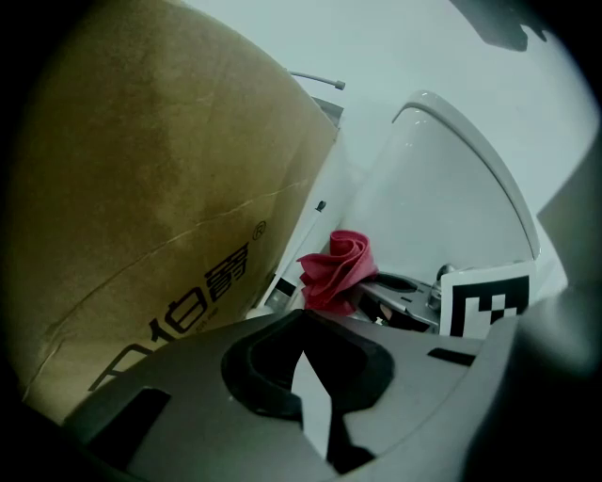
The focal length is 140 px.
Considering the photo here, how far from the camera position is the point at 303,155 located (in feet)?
0.659

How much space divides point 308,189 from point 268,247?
0.577ft

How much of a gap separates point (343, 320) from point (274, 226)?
216mm

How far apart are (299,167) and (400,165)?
243mm

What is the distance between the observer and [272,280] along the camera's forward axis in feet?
1.730

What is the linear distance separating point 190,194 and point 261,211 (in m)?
0.115

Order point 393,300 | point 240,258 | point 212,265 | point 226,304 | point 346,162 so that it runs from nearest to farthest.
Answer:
point 393,300
point 212,265
point 240,258
point 226,304
point 346,162

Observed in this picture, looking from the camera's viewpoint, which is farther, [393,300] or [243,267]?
[243,267]

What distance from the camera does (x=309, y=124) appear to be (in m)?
0.155

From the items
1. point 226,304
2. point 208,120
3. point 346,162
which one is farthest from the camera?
point 346,162

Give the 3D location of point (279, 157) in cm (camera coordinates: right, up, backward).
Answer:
(-2.5, 9.3, -14.7)

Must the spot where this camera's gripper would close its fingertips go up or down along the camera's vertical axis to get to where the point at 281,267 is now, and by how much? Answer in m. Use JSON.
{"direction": "down", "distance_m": 0.054}

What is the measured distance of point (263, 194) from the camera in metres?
0.167

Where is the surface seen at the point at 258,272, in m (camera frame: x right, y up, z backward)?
(-0.103, -0.078, -0.327)

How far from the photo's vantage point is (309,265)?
171 mm

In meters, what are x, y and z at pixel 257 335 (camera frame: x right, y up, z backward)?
(-0.024, -0.052, -0.066)

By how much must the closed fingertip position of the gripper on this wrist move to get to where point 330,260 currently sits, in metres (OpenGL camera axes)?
(0.024, 0.031, -0.045)

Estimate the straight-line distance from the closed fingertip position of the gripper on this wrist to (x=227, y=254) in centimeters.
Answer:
11.8

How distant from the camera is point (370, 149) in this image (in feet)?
0.935

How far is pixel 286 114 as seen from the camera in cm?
10.6

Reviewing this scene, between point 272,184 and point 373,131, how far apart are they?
286 mm

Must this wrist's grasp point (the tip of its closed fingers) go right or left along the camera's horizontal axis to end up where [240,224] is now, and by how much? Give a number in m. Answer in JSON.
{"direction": "left", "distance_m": 0.078}

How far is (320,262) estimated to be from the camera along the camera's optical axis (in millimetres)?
164

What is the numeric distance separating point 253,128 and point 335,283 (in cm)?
16.1

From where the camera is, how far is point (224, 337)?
63 millimetres

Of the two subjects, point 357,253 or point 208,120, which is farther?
point 357,253

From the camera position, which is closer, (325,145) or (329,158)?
(325,145)
